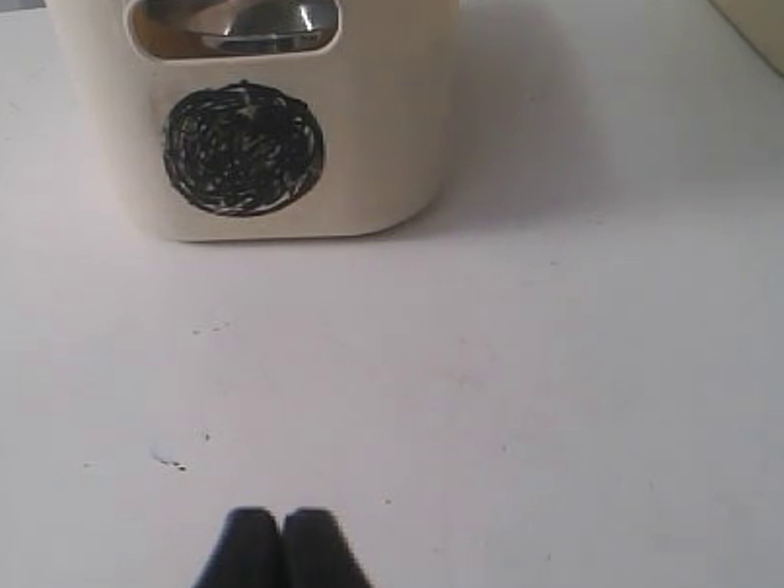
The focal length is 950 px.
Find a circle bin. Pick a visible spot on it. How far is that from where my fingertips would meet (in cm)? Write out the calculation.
Where the fingertips would meet: at (280, 578), depth ≈ 12.0 cm
Circle bin: at (259, 63), depth ≈ 36.2 cm
Forward = object depth − fingertip depth = 36.2 − 12.0 = 24.2 cm
Right of the fingertips ≈ -0.4 cm
Down from the fingertips ≈ -13.0 cm
Straight-line distance = √(forward² + right² + down²) = √(24.2² + (-0.4)² + (-13.0)²) = 27.5 cm
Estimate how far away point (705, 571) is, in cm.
27.5
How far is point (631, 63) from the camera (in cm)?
52.3
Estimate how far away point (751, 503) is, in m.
0.293
